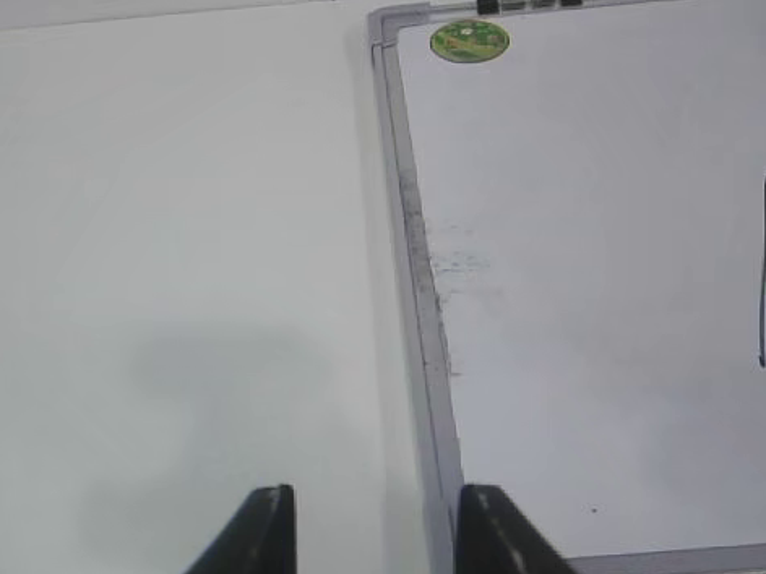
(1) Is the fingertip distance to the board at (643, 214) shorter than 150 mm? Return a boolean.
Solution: False
